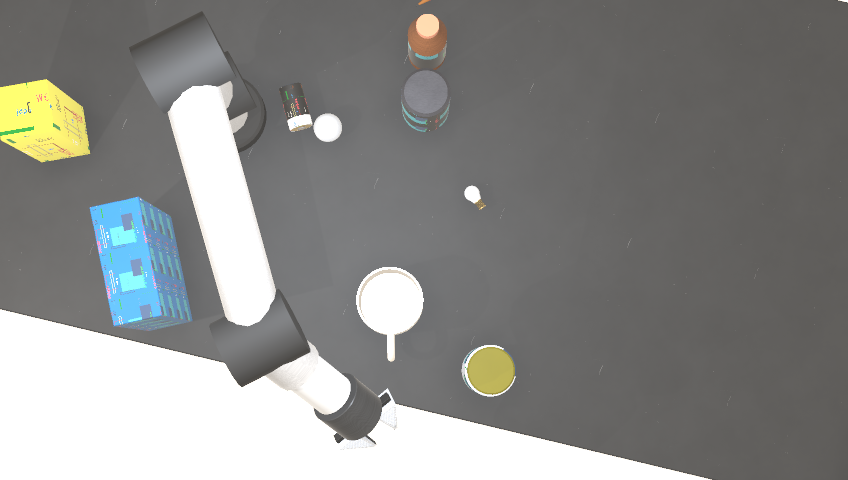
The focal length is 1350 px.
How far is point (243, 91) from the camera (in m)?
1.719
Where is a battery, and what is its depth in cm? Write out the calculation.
Pixel: (295, 107)
Opposite edges: (289, 84), (301, 129)
Size in the image = sqrt((301 - 289)^2 + (129 - 84)^2) = 47 px
Real size: about 6.6 cm
Depth = focal length * real size / size in the image = 1350 * 6.6 / 47 = 189.6 cm
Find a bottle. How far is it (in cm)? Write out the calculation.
Pixel: (427, 42)
Opposite edges: (408, 42), (446, 42)
Size in the image = 446 - 408 = 38 px
Real size: about 5.1 cm
Depth = focal length * real size / size in the image = 1350 * 5.1 / 38 = 181.2 cm
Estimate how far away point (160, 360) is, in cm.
258.5
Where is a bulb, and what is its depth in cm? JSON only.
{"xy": [474, 196], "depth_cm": 188.1}
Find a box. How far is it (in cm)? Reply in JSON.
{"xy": [140, 265], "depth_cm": 166.6}
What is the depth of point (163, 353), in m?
2.587
